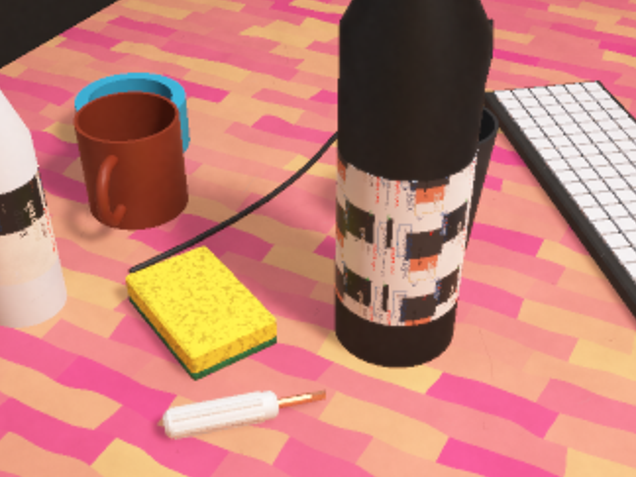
Query: Does the point at <411, 352> fall at a range of less than 30 cm from the camera? Yes or no?
Result: No.
Query: For this image, is the camera closer to the point at <346, 207> or not, when compared with the point at <601, 212>? Yes or no?
Result: Yes.
Query: I need to know which of the point at <328, 134> and the sponge at <201, 313> is farther from the camera.
Result: The point at <328, 134>.
Query: Compute the depth of the point at <344, 124> in camera coordinates. Answer in cm.
Result: 54.1 cm.
